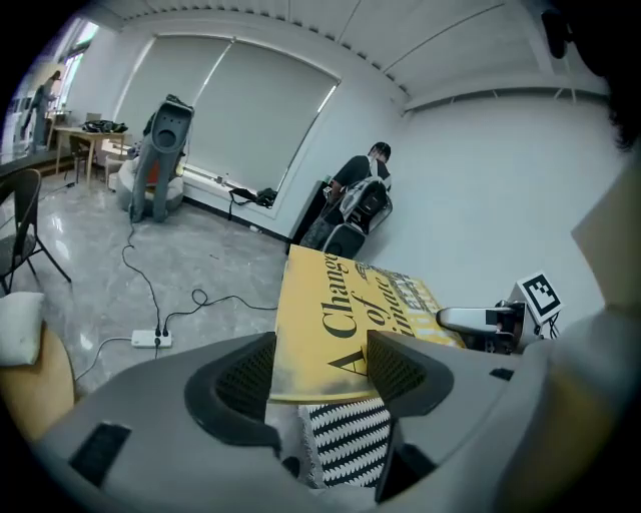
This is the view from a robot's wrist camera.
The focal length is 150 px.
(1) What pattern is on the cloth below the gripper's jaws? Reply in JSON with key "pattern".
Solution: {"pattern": "black and white zigzag stripes"}
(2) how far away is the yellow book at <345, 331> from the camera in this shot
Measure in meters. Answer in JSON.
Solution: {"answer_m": 0.10}
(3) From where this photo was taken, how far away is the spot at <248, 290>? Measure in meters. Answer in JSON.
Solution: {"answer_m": 1.20}
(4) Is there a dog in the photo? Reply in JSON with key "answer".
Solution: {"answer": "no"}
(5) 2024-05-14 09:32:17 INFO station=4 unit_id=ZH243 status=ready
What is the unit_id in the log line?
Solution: The unit_id in the log line is ZH243.
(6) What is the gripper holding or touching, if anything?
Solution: The gripper's jaws are around a yellow book or magazine with black lettering.
